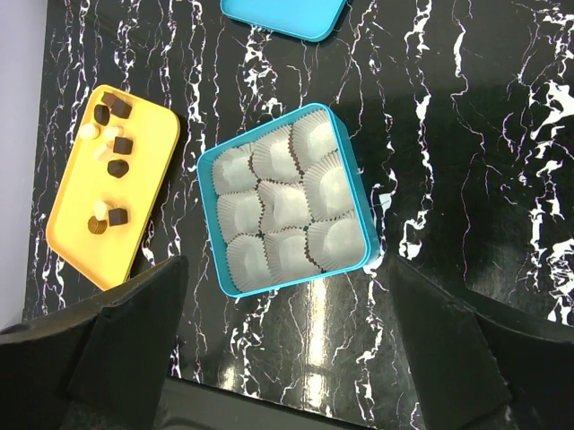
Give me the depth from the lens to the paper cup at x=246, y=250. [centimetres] Its depth is about 44.7 centimetres.
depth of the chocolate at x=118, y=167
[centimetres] Estimated at 55.9 centimetres.
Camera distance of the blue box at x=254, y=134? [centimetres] Around 42.1 centimetres.
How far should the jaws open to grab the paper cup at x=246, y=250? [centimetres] It measures about 5.0 centimetres.
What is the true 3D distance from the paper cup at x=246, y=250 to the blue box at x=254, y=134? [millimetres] Looks like 144 millimetres.
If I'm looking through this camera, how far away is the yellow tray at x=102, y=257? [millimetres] It's about 582 millimetres away.
